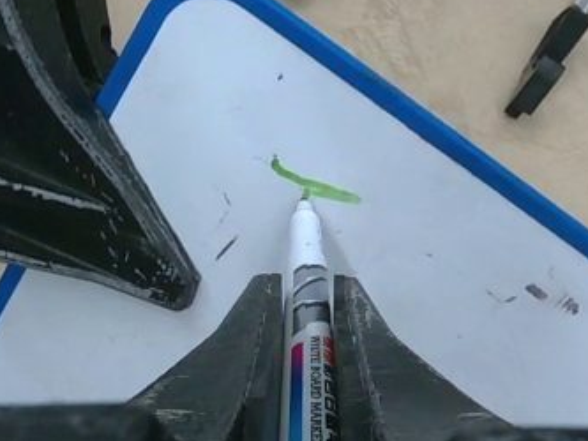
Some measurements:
the surface at <66, 142>-the surface at <212, 341> closer to camera	the surface at <212, 341>
extra camera distance the surface at <166, 180> compared to the surface at <447, 396>	11 centimetres
deeper of the surface at <198, 29> and the surface at <440, 0>	the surface at <440, 0>
the surface at <527, 362> distance from viewpoint	19 centimetres
line length the surface at <212, 341> to the surface at <66, 142>	10 centimetres
true distance the surface at <447, 396> to the surface at <198, 29>	13 centimetres
